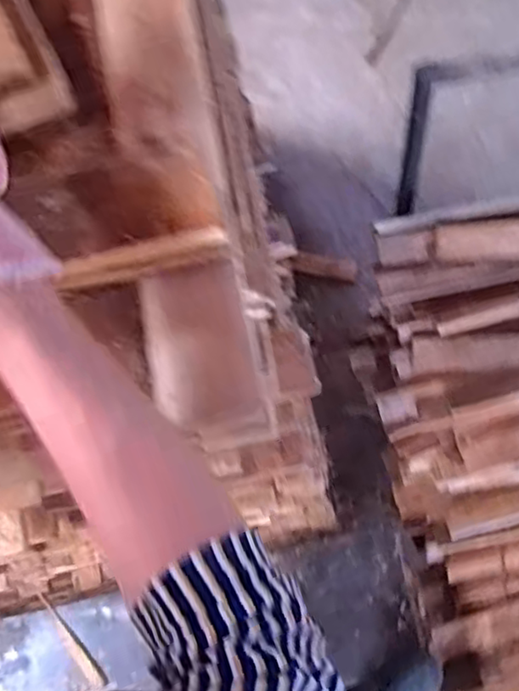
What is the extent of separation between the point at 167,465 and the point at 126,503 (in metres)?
0.024

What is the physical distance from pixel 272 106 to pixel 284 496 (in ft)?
6.766

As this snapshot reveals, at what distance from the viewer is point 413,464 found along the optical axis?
1383mm

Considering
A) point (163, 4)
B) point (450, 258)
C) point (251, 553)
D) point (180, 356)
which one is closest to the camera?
point (251, 553)

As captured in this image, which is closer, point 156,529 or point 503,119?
point 156,529

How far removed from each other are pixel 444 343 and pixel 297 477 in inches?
18.44

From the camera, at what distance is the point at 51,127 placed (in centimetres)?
46.5

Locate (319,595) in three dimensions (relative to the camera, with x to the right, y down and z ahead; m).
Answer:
(0.121, 0.493, 1.238)

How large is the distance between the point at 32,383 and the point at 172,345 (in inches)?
5.16

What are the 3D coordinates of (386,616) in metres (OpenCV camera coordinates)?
(0.247, 0.527, 1.199)

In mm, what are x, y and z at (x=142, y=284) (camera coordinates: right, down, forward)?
(-68, -35, 418)

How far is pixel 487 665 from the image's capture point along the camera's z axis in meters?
1.288

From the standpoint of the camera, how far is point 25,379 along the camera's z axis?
0.947ft

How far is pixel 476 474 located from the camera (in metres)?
1.305

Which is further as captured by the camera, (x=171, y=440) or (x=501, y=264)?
(x=501, y=264)

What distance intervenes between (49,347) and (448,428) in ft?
3.671

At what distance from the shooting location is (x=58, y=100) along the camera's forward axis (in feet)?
1.502

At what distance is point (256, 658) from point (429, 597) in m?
1.345

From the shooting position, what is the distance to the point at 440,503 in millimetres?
1382

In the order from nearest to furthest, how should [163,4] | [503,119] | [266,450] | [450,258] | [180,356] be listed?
[180,356] → [163,4] → [266,450] → [450,258] → [503,119]

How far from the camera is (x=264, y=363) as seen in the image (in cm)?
49.6

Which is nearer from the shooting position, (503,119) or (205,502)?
(205,502)

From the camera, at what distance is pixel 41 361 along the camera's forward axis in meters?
0.290
